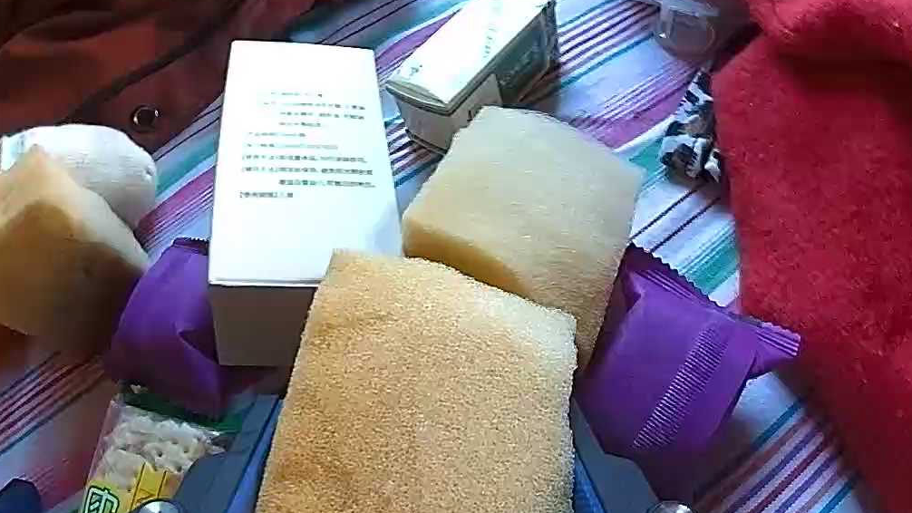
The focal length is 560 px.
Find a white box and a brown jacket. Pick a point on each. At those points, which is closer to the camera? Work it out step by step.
White box: at (298, 188), depth ≈ 14.8 cm
Brown jacket: at (99, 24), depth ≈ 24.8 cm
Depths: 14.8 < 24.8
Closer to the camera: white box
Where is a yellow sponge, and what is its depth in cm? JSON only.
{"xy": [416, 430], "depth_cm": 9.4}
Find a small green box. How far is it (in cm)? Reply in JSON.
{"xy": [474, 60], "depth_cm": 19.2}
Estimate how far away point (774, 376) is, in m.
0.139
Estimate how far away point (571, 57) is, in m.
0.223
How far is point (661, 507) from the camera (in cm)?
7.9
